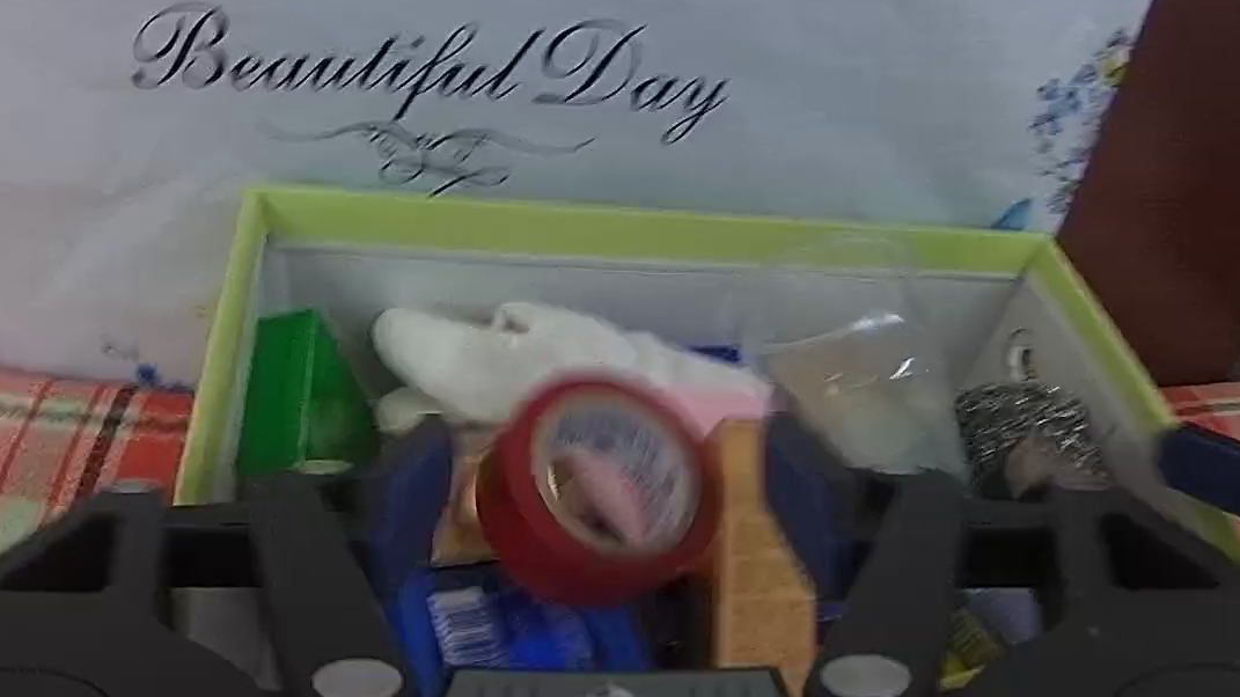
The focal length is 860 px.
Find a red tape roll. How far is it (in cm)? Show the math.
Position in the image: (598, 496)
Edge pixels: (515, 418), (675, 578)
Size in pixels = √((675 - 515)² + (578 - 418)²) = 226 px
Physical size ≈ 3.9 cm
Depth = focal length · physical size / size in pixels = 860 · 3.9 / 226 = 14.8 cm
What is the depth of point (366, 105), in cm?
23.8
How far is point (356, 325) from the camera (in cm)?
26.2
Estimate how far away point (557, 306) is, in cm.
27.1
